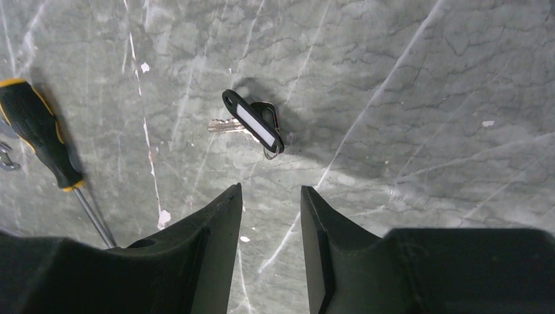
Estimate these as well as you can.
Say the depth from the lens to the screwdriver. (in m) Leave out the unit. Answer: 0.231
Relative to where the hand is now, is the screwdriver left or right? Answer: left
